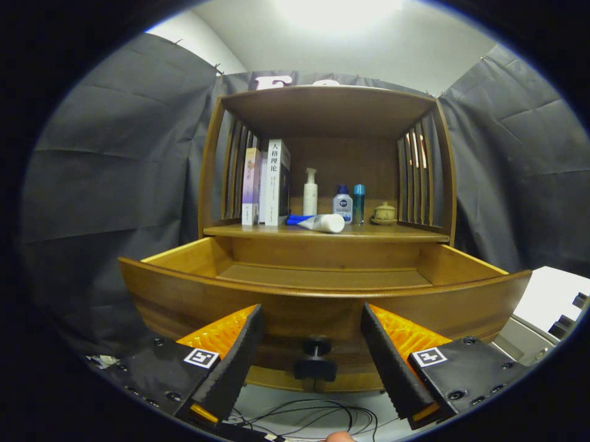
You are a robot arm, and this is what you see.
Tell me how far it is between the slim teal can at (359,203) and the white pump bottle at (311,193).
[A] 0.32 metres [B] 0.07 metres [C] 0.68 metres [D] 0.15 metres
D
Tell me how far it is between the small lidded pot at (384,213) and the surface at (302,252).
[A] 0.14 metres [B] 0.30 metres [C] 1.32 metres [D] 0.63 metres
B
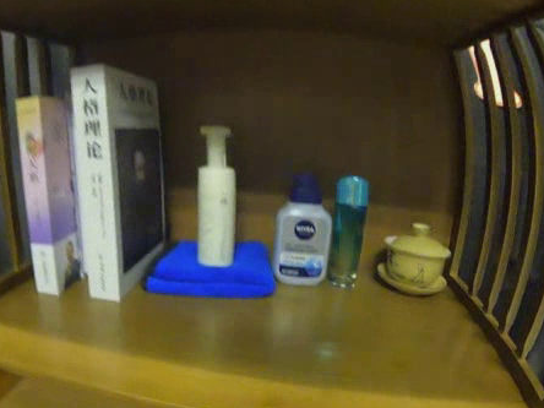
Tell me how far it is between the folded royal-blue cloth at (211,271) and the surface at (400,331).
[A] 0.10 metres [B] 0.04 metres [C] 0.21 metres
C
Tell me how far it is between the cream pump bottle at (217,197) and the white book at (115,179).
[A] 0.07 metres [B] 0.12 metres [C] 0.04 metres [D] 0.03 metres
B
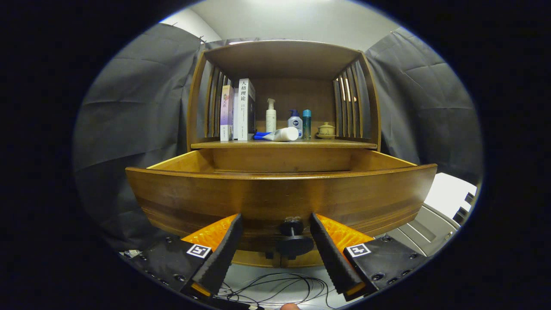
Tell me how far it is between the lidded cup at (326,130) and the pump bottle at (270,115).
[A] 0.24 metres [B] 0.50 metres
A
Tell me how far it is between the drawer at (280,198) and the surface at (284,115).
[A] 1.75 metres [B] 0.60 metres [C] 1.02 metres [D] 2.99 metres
B
